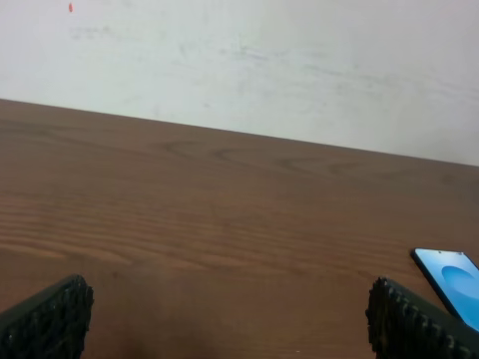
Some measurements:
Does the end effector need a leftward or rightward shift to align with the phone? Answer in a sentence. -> From the hand's current position, the phone is to the right.
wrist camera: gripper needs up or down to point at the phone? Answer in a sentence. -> Pointing the TCP at the phone means moving it in the image down.
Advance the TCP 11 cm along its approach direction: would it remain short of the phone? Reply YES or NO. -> YES
